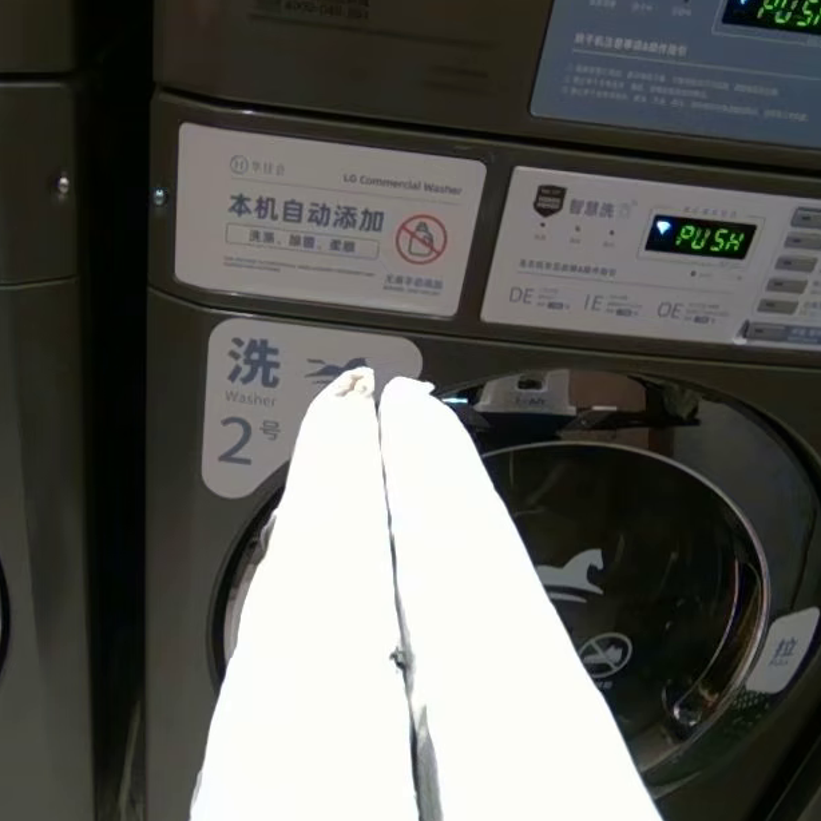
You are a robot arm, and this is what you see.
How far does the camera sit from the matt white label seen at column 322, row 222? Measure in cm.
Its depth is about 56.7 centimeters.

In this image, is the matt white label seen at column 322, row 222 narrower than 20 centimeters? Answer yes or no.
Yes

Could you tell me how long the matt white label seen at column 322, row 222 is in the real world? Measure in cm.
I make the matt white label seen at column 322, row 222 about 19.2 centimeters.

